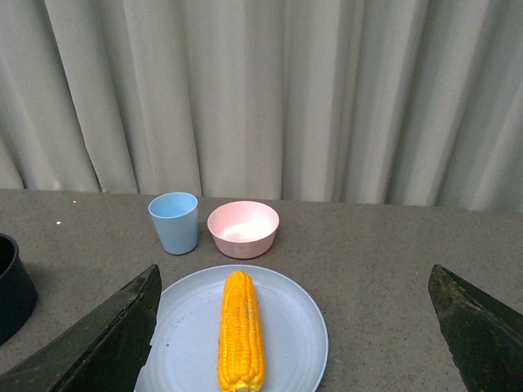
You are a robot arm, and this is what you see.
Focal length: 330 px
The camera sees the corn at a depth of 33.7 cm.
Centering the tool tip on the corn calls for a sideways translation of 3.1 cm left.
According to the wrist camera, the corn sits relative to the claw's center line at 23.0 cm down.
